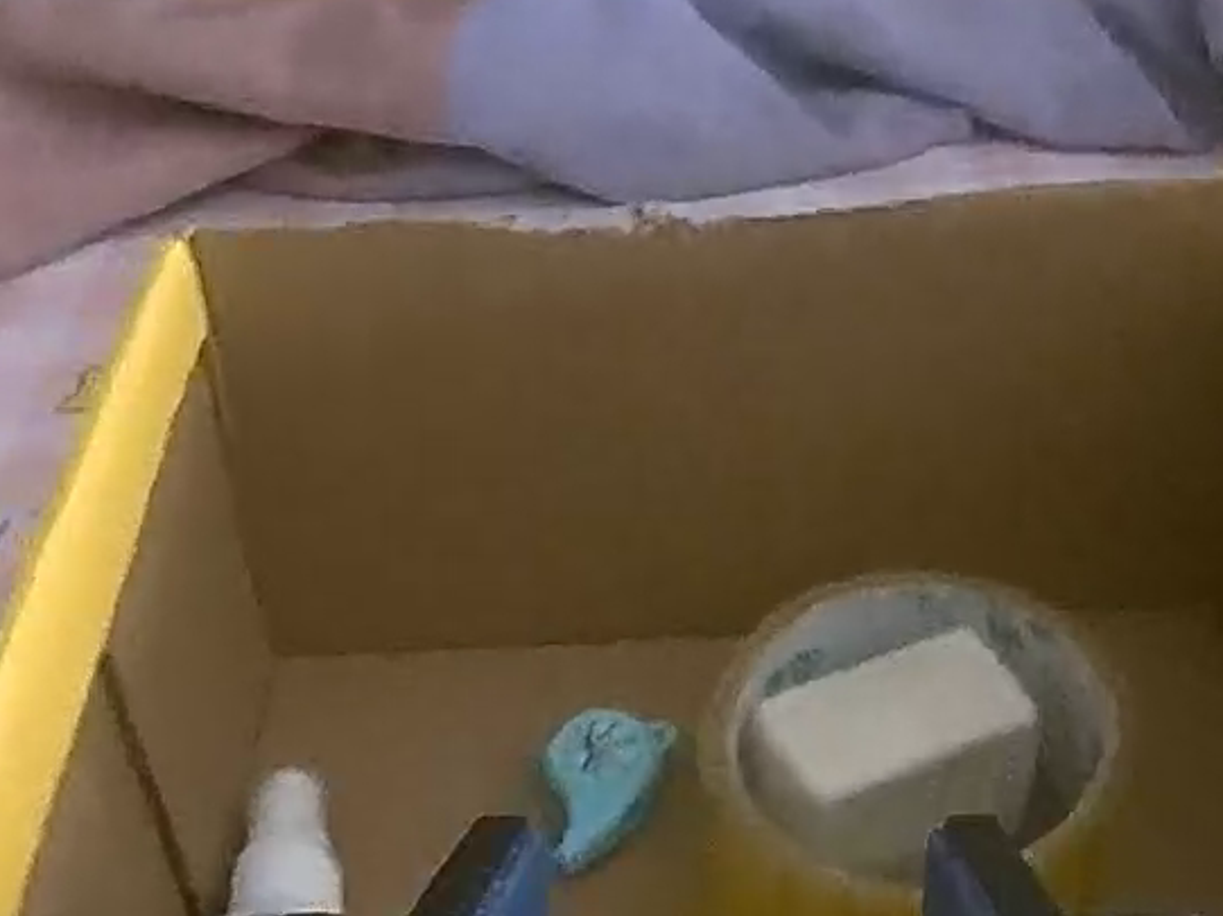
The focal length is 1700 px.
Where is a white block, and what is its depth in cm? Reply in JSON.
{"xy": [891, 742], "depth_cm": 32.1}
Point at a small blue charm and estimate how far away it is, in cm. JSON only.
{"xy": [609, 779], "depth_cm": 35.6}
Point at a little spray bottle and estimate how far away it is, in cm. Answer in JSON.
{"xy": [292, 849], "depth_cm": 32.4}
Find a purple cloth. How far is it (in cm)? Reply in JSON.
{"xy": [692, 62], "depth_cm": 59.2}
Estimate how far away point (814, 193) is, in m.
0.598
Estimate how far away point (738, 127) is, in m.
0.594
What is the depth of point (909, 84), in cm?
61.9
